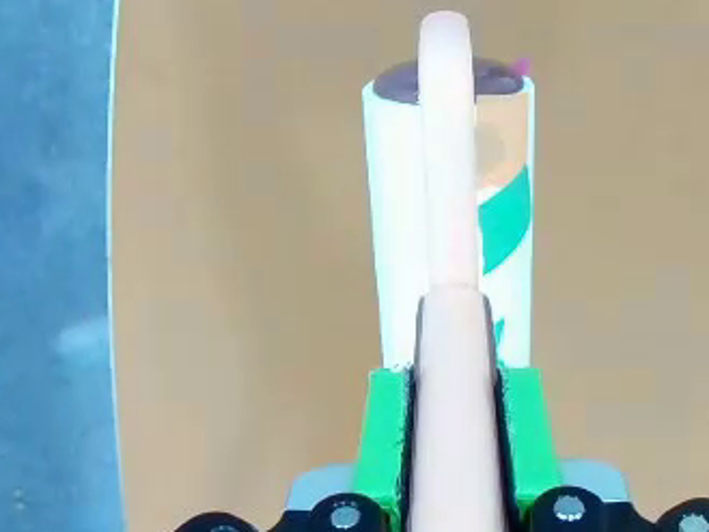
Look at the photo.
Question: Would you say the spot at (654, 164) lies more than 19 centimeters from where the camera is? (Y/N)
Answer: Y

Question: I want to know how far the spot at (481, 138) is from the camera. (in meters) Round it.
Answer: 0.17 meters

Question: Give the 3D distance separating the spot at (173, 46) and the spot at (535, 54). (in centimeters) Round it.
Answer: 22 centimeters

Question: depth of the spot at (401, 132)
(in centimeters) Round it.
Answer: 17 centimeters

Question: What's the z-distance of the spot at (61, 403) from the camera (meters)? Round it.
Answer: 1.52 meters

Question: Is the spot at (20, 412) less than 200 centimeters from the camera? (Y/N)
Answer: Y

